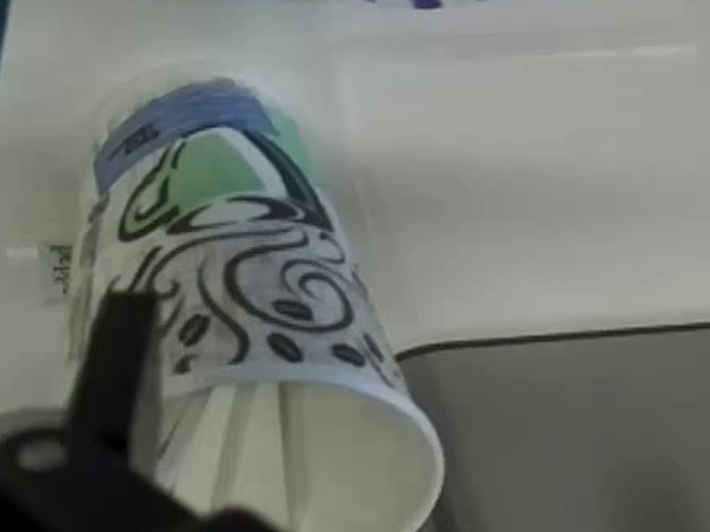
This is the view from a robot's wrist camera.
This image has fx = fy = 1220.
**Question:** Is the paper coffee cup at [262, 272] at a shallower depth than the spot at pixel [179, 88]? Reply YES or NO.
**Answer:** YES.

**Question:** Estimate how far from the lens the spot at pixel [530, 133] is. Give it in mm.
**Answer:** About 350 millimeters.

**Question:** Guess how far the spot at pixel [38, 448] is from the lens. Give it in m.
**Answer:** About 0.114 meters.

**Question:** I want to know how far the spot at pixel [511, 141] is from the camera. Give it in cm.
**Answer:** About 35.1 centimeters.

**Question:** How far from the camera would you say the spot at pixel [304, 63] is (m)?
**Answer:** About 0.316 meters.

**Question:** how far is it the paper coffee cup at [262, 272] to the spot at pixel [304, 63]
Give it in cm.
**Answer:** About 8.6 centimeters.

